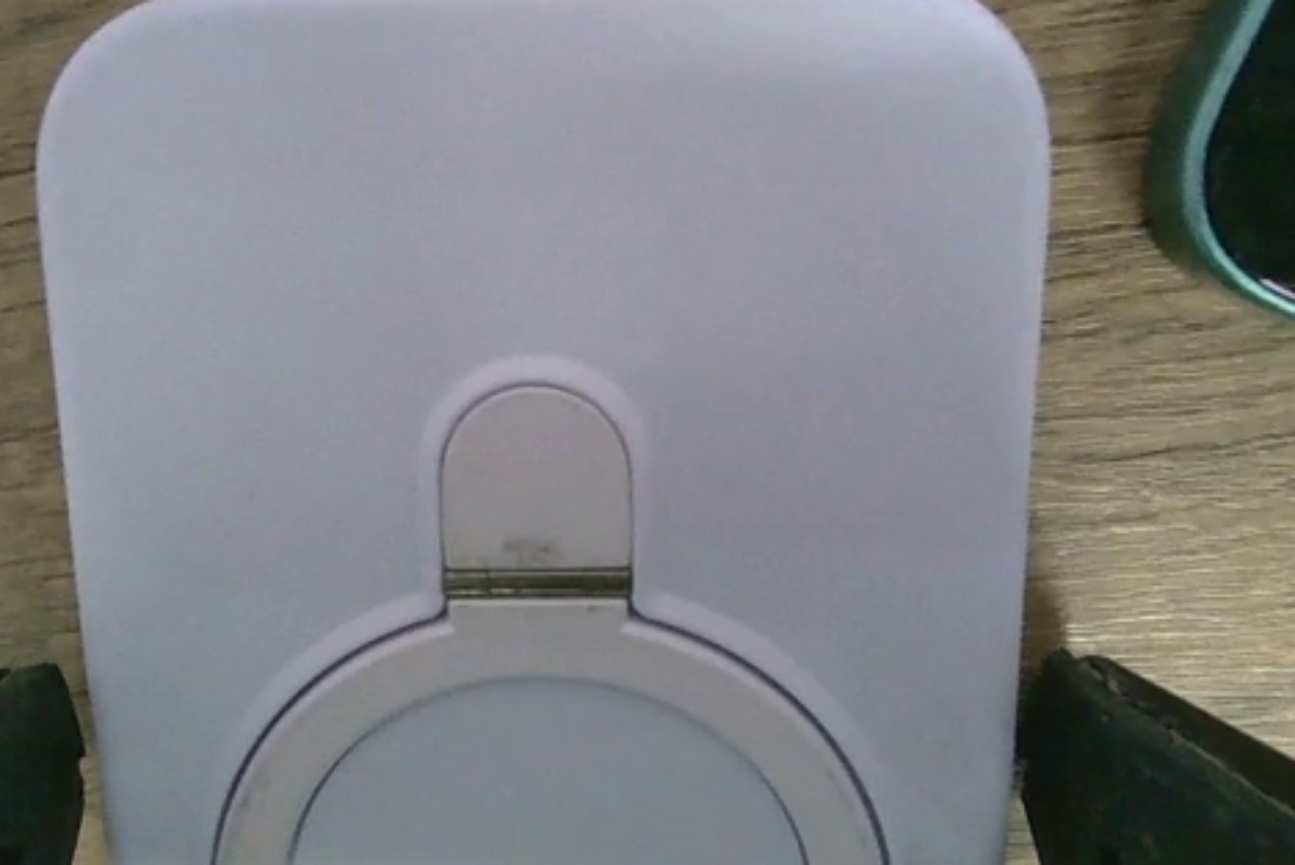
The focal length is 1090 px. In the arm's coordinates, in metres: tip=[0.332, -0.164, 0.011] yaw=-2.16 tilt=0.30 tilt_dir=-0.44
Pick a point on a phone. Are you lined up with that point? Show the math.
Phone: pixel (1285, 136)
Spot straight below the gripper: (550, 727)
Offset right in the picture ≈ 0.056 m
Offset up in the picture ≈ 0.049 m
Picture right, in the arm's axes = (cos(yaw), sin(yaw)) = (cos(-2.16), sin(-2.16)) = (-0.556, -0.831)
Picture up, in the arm's axes = (-sin(yaw), cos(yaw)) = (0.831, -0.556)
Move = offset right * picture right + offset up * picture up = 0.056 * (-0.556, -0.831) + 0.049 * (0.831, -0.556) = (0.010, -0.074) m
New position = tip + move = (0.332, -0.164) + (0.010, -0.074) = (0.342, -0.238) m
Length of the move = sqrt(0.010^2 + (-0.074)^2) = 0.075 m
Lined up (within 0.02 m)? 0.075 >= 0.02, so no
